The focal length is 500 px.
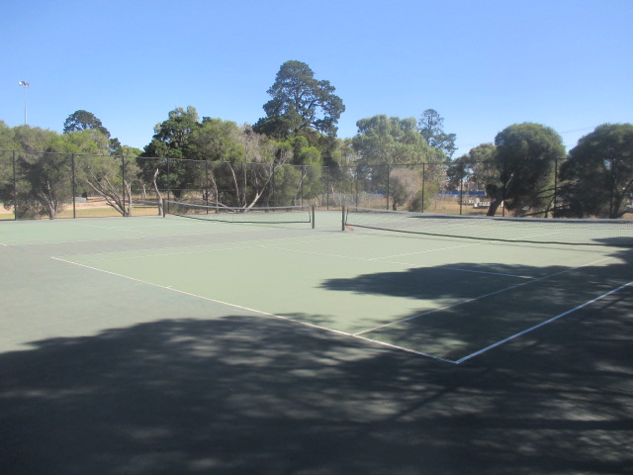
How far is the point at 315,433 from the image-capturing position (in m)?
3.50

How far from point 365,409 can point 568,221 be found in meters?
13.8

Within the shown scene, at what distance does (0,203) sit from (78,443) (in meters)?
26.6

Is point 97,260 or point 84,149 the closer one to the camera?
point 97,260

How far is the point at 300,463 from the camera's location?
313cm

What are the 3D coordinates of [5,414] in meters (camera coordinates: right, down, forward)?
(-2.38, 1.35, 3.82)

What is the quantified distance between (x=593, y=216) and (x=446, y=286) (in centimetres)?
2048

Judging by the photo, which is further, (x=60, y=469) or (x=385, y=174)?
(x=385, y=174)

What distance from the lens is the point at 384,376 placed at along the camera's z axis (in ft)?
15.1

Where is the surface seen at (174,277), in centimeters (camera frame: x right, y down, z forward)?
(-275, 78, 967)

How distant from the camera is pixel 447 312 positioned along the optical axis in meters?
7.02

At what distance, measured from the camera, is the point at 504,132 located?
30562mm

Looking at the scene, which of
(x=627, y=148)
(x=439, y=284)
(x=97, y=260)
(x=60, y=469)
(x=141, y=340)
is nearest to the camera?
(x=60, y=469)

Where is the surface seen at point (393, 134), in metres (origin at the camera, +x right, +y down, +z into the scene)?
(8.68, -11.71, 56.47)

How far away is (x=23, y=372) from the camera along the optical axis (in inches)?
184

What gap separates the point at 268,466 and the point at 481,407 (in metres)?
1.84

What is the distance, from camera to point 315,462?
314cm

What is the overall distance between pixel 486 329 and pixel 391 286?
2.76m

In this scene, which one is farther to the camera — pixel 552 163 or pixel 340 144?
pixel 340 144

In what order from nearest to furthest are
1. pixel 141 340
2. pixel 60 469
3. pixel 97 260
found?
pixel 60 469 < pixel 141 340 < pixel 97 260

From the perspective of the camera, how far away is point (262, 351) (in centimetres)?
530

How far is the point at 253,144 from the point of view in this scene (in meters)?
36.9

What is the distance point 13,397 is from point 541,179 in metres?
28.9
